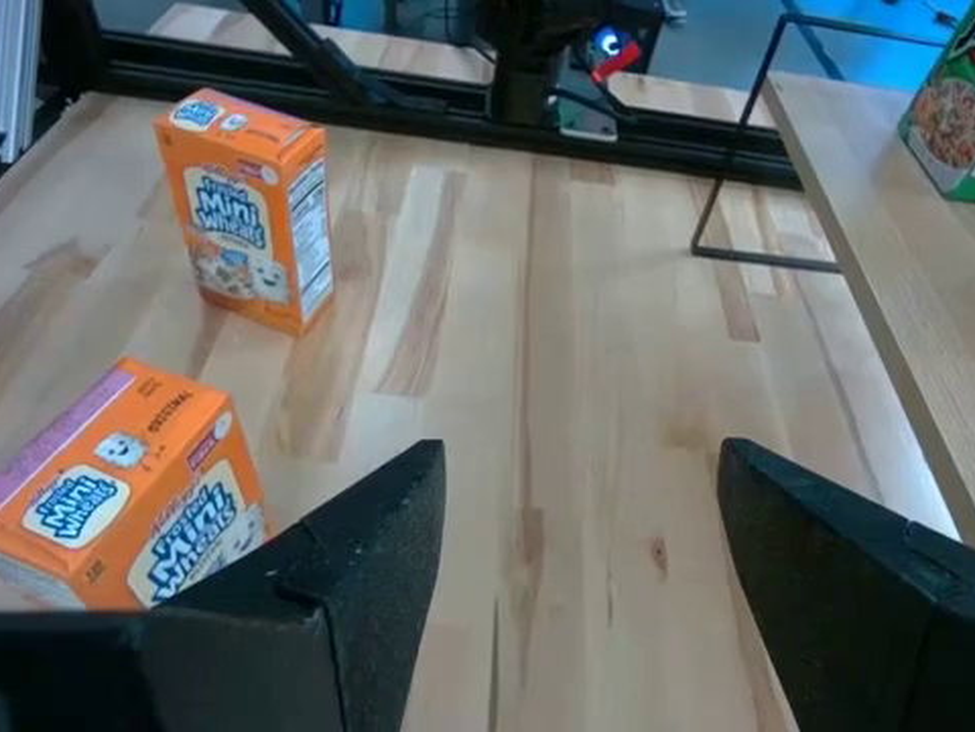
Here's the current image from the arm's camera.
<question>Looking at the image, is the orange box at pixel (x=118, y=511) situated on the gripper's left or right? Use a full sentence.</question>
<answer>In this image, the orange box at pixel (x=118, y=511) sits on the gripper's left.</answer>
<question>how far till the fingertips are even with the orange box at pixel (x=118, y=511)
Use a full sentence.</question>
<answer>For the fingertips to be even with the orange box at pixel (x=118, y=511), the arm must advance 2.7 inches.</answer>
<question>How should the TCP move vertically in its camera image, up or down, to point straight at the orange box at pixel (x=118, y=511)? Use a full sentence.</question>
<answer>In this camera frame, the fingers aim at the orange box at pixel (x=118, y=511) once they move down.</answer>
